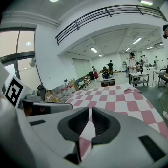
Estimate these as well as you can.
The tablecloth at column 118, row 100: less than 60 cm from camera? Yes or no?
Yes.

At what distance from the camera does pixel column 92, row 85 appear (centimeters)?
409.7 cm.

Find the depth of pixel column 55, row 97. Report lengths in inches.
66.9 in.

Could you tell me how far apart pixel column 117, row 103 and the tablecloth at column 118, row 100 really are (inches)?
1.6 in.

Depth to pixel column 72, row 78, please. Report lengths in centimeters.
348.5 cm.

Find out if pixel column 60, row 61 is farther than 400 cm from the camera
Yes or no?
No.

